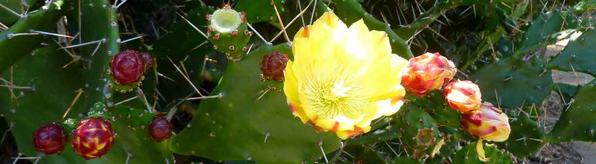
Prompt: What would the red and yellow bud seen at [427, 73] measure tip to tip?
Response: Around 0.035 m

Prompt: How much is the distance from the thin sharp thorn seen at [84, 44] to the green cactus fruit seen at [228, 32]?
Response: Around 0.140 m

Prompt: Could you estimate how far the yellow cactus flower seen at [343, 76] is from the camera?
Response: Around 0.579 m

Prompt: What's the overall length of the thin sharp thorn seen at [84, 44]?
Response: Around 0.035 m

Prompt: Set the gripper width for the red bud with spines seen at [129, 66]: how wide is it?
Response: Around 0.028 m

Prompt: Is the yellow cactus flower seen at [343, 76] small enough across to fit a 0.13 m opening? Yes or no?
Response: Yes

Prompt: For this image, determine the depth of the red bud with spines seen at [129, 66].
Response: Around 0.594 m

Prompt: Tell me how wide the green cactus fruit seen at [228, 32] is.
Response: Around 0.026 m

